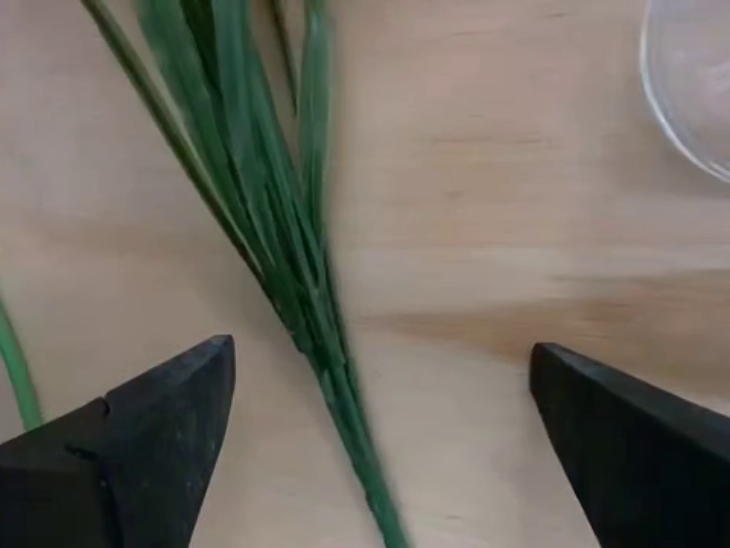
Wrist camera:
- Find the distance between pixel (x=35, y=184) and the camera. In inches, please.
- 4.8 inches.
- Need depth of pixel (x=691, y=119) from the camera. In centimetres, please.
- 9.7 centimetres.
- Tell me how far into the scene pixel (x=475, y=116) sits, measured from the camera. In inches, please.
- 4.1 inches.
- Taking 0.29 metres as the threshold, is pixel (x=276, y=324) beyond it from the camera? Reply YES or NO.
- NO.
